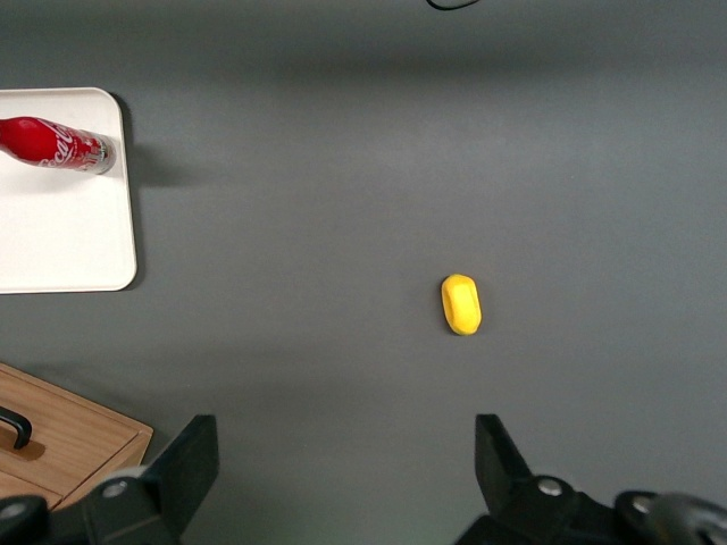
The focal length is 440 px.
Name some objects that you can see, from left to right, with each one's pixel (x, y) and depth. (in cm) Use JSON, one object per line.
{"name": "red bottle", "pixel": [34, 141], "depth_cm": 45.2}
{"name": "white tray", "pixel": [61, 231], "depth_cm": 59.2}
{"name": "wooden box", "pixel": [75, 442], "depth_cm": 54.1}
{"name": "yellow object", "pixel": [462, 311], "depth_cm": 56.1}

